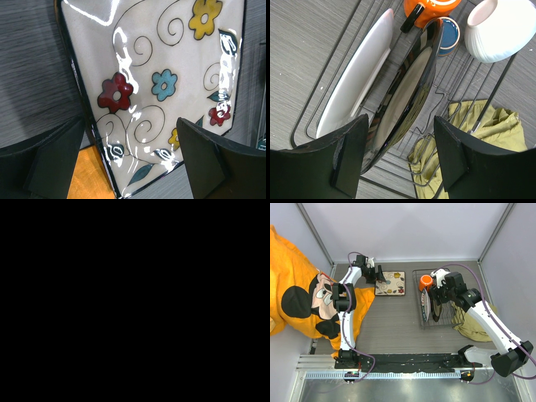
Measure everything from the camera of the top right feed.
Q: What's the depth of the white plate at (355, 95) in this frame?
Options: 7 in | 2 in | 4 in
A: 7 in
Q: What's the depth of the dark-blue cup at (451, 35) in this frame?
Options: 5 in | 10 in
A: 10 in
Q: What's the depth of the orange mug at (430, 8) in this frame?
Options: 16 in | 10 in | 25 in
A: 10 in
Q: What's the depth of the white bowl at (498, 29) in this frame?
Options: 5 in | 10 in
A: 10 in
